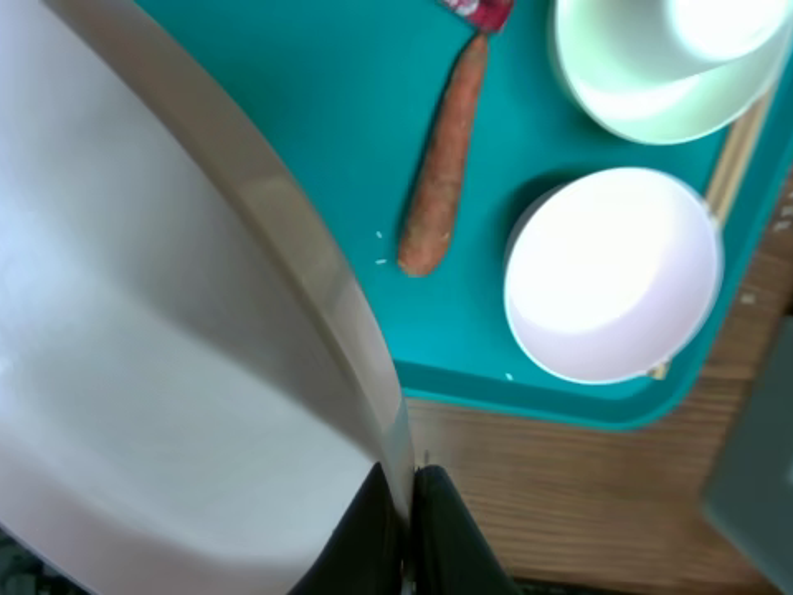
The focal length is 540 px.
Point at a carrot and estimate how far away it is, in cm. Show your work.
Position in the image: (435, 200)
Endpoints: (417, 275), (469, 42)
Size in the image = √((469 − 417)² + (275 − 42)²) = 239 px
Actual size ≈ 12.3 cm
Depth = focal length × actual size ÷ size in the image = 540 × 12.3 ÷ 239 = 27.8 cm
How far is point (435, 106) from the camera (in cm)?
29.1
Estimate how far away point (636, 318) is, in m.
0.33
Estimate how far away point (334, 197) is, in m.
0.30
